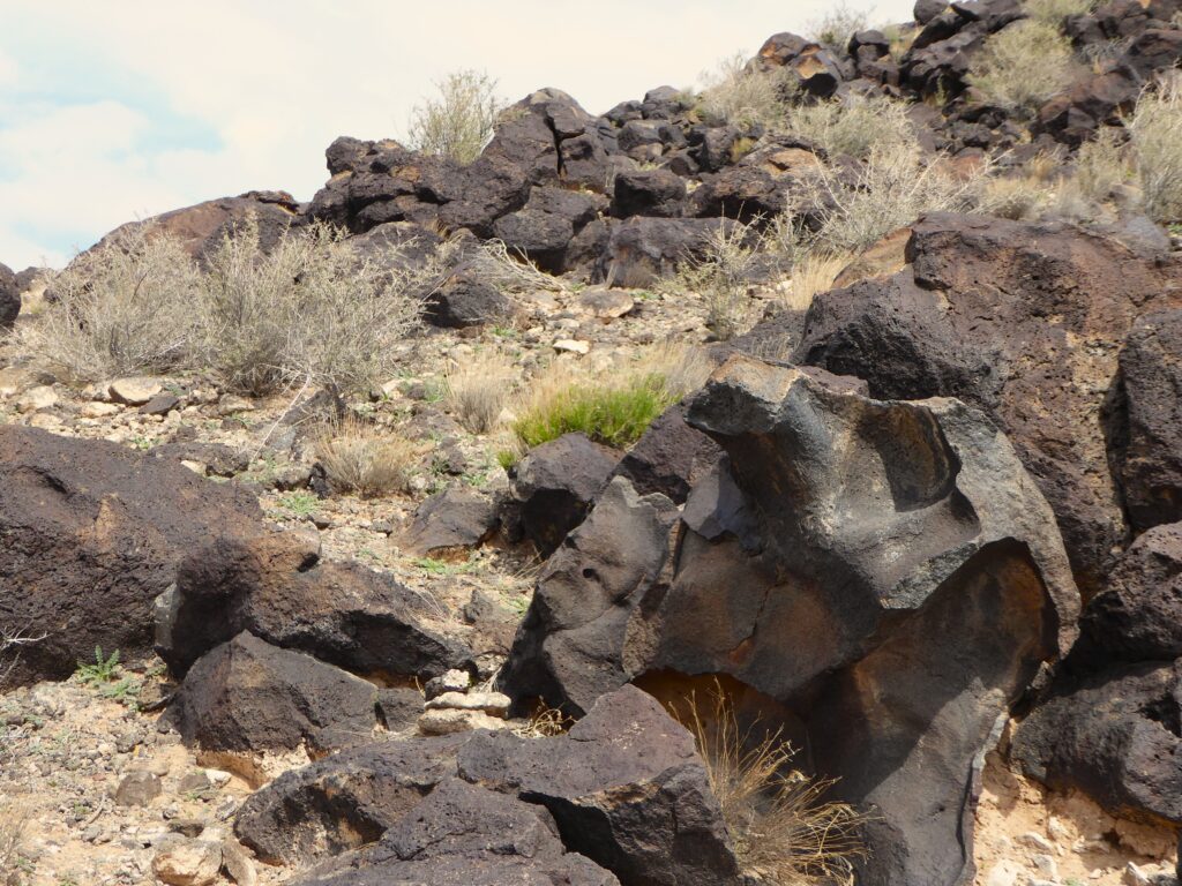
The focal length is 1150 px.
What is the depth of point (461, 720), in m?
3.984
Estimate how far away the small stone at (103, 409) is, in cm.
778.1
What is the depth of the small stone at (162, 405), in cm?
786.3
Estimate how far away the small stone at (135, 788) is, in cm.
369.5
